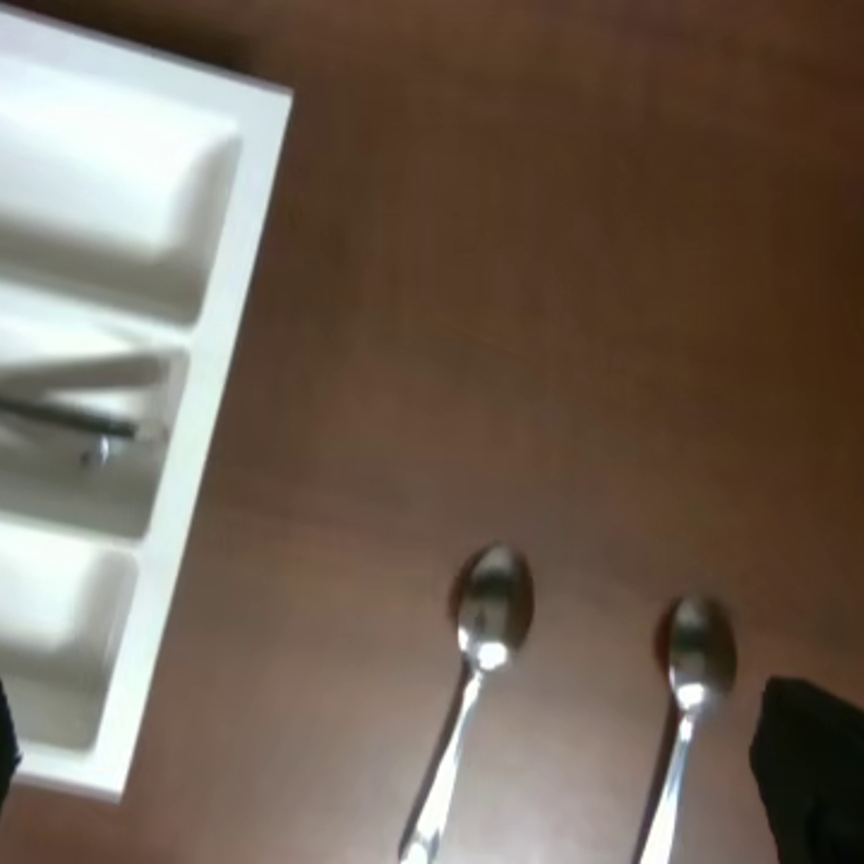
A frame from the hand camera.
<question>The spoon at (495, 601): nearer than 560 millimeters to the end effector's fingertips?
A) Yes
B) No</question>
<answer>A</answer>
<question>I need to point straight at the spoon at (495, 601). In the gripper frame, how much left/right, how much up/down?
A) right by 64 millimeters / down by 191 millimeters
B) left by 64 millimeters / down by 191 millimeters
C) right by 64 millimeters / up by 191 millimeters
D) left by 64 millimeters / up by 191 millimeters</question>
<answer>A</answer>
